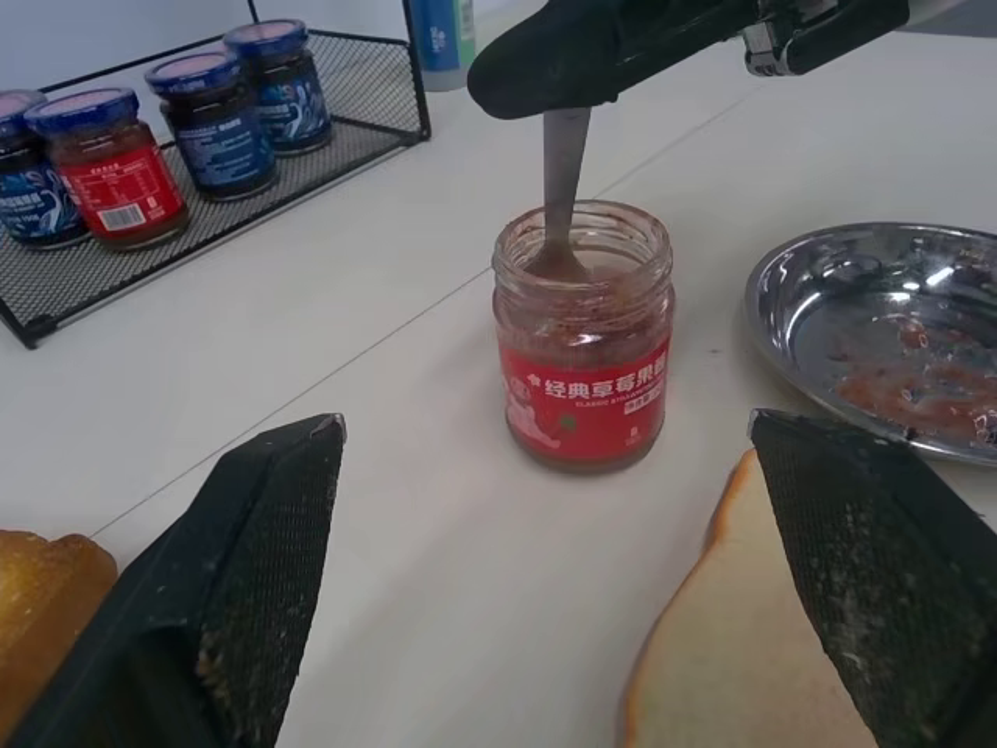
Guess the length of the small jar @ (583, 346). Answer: The actual length of the small jar @ (583, 346) is close to 0.089 metres.
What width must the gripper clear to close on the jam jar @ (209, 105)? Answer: For the jam jar @ (209, 105), the width is 0.055 metres.
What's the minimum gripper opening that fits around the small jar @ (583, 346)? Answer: The small jar @ (583, 346) is roughly 0.052 metres across.
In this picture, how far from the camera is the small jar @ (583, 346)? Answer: From the viewpoint of this photo, the small jar @ (583, 346) is 0.175 metres away.
